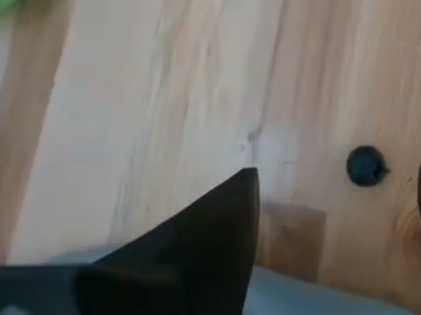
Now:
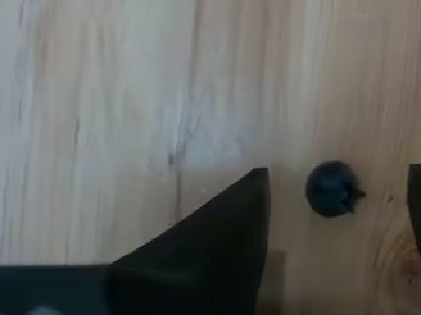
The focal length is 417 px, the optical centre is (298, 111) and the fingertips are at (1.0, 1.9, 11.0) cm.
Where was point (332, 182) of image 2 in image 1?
[366, 160]
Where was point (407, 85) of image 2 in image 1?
out of view
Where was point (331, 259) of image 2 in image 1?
[361, 219]
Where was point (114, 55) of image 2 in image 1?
[217, 61]
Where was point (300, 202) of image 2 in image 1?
[341, 174]
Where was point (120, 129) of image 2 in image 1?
[215, 113]
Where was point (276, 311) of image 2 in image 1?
[317, 255]
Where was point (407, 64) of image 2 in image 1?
out of view
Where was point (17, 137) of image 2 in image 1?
[144, 114]
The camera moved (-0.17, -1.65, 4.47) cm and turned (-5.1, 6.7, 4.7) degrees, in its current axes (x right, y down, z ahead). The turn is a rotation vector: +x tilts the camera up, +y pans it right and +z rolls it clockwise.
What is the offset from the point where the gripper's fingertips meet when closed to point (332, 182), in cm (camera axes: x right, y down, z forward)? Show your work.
Match in image 1: (366, 160)
Lens distortion: small
Corrected for the turn = (366, 160) rotated by (5.1, -6.7, -4.7) degrees = (319, 119)
Parallax in y = 119 - 182 = -63 px
Pixels from centre = 119 - 111 = 8 px
Depth = (focal length * move down - pixels from centre * move ahead) / parallax = (417 * (-1.65) - 8 * 4.47) / (-63) = (-688.05 - 35.76) / (-63) = -723.81 / (-63) = 11.5 cm
Right of the camera = (x - centre x) * depth / focal length = (332 - 298) * 11.5 / 417 = 0.9 cm
Down from the camera = (y - centre y) * depth / focal length = (182 - 111) * 11.5 / 417 = 2.0 cm
From the fingertips = (right, down, depth) - fingertips = (0.9, 2.0, 11.5) - (1.0, 1.9, 11.0) = (-0.1, 0.1, 0.5) cm
Between the fingers? yes
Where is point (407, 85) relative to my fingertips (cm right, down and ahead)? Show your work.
Match in image 1: out of view, so can't triangulate
Depth ≈ 12.3 cm
Right of the camera = (x - centre x) * depth / focal length = (407 - 298) * 12.3 / 417 = 3.2 cm
Down from the camera = (y - centre y) * depth / focal length = (85 - 111) * 12.3 / 417 = -0.8 cm
From the fingertips = (right, down, depth) - fingertips = (3.2, -0.8, 12.3) - (1.0, 1.9, 11.0) = (2.2, -2.7, 1.3) cm
Between the fingers? no
